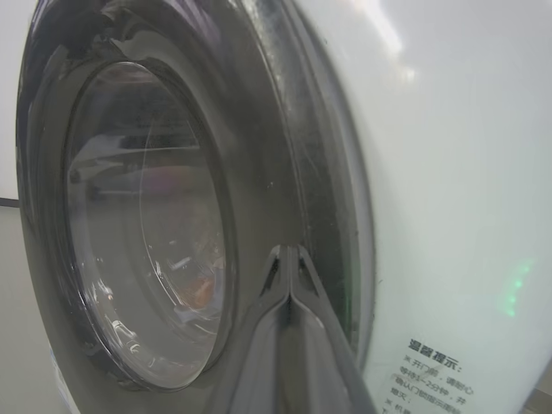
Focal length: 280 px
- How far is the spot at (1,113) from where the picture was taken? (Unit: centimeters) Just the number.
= 111.4
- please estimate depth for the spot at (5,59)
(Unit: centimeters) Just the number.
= 106.8
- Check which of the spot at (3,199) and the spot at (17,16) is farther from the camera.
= spot at (3,199)
